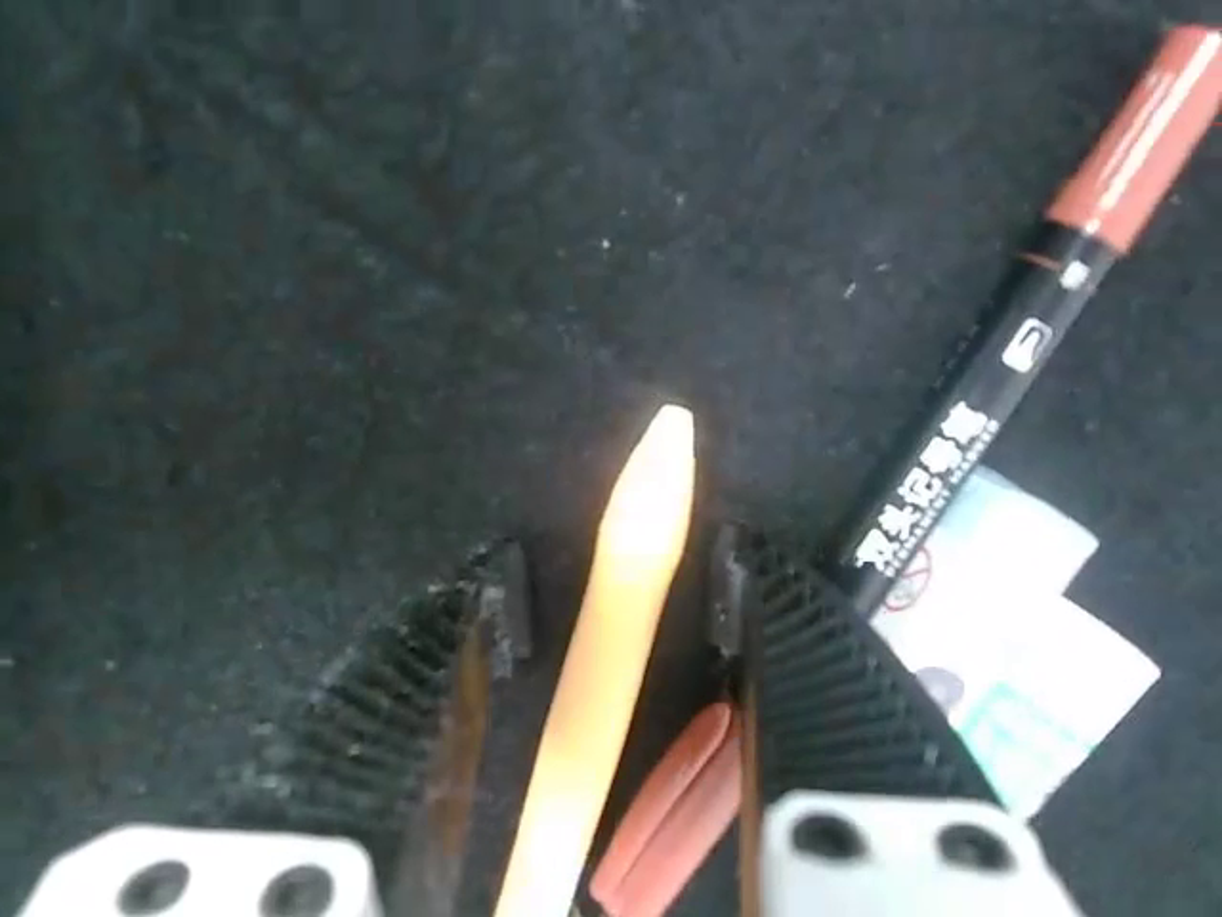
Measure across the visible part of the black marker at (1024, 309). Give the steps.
True span: about 1.1 cm
Endpoints: (997, 290), (1062, 336)
Span in pixels = sqrt((1062 - 997)^2 + (336 - 290)^2) = 80 px
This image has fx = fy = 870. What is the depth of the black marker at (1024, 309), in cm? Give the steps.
Distance = focal length * true span / span in pixels = 870 * 1.1 / 80 = 12.0 cm
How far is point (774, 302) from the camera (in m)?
0.13
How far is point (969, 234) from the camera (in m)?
0.12
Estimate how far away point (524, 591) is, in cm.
13.1
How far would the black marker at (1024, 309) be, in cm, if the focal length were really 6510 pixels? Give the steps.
Distance = focal length * true span / span in pixels = 6510 * 1.1 / 80 = 89.5 cm
